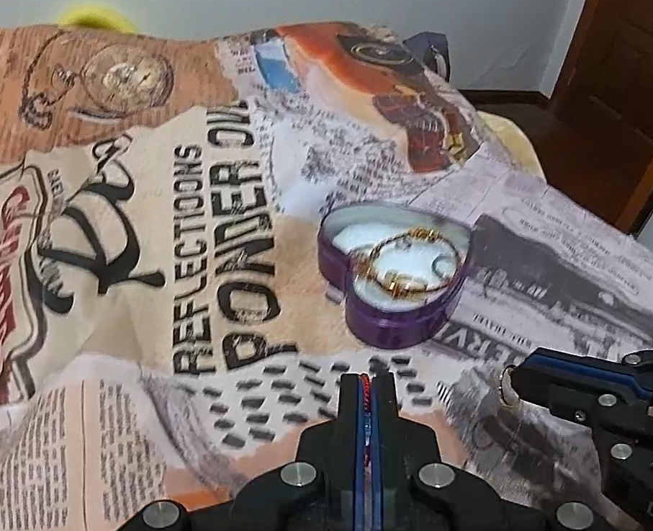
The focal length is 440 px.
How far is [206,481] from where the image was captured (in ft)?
0.529

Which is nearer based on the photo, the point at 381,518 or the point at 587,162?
the point at 381,518

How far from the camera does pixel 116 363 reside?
0.644 ft

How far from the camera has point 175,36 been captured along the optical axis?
120.3 centimetres

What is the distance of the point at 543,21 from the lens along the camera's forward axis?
1.685 metres

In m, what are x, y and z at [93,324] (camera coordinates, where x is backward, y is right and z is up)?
(-0.223, -0.132, -0.032)

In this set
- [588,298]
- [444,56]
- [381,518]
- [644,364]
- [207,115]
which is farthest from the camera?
[444,56]

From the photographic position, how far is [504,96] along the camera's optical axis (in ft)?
6.427

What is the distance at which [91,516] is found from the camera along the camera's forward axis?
13.2 cm

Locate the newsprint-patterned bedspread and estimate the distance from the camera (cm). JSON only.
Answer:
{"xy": [96, 258], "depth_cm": 25.6}

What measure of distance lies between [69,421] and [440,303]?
20.2cm

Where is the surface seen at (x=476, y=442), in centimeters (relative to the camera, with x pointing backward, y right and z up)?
(-20.3, 7.5, -9.0)

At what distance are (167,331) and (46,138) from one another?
0.343 metres

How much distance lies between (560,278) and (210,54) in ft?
2.139

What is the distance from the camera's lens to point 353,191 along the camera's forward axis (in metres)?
0.357

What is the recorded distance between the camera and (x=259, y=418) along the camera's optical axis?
0.199 meters

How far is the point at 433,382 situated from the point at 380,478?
160 mm

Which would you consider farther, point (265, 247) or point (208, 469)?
point (265, 247)
